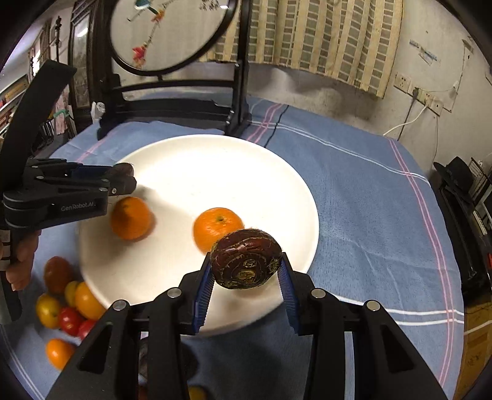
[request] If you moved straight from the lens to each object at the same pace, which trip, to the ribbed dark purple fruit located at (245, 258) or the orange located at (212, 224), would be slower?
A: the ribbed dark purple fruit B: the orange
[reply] B
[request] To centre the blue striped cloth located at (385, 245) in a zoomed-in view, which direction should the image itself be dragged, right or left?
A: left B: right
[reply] A
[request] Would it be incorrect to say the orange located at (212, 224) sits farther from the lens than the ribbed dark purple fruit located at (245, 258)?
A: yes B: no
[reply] B
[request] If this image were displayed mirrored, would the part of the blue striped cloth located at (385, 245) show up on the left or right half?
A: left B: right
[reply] A
